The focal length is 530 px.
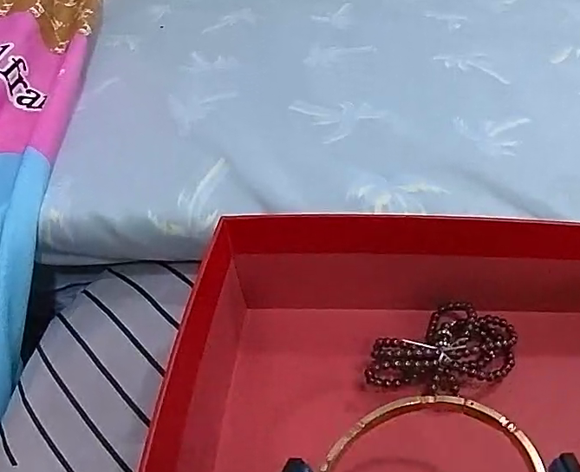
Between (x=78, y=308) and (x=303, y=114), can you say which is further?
(x=303, y=114)

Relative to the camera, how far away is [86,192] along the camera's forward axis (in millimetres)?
250

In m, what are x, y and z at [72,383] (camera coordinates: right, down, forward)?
(-0.095, 0.057, 0.209)

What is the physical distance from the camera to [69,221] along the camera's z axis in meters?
0.242

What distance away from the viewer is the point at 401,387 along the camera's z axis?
0.185 m

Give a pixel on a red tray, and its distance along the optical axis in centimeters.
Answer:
(479, 228), 18.4 centimeters

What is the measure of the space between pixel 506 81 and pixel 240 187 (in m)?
0.179

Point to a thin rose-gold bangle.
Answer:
(433, 403)

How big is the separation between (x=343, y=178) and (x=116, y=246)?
108 millimetres

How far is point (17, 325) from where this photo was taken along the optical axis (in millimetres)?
234

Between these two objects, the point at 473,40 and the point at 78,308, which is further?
the point at 473,40

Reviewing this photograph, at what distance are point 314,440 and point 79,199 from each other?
160mm

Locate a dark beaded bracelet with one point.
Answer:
[440, 350]

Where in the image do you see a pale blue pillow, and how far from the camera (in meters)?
(471,94), 0.284 meters

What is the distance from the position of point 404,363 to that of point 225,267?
0.075m

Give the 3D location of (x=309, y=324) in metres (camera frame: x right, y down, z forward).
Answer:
(0.008, 0.035, 0.213)

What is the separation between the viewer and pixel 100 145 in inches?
10.94

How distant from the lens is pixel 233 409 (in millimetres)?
188

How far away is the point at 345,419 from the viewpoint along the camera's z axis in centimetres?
18.0

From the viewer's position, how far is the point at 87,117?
30.7 cm

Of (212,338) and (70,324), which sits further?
(70,324)
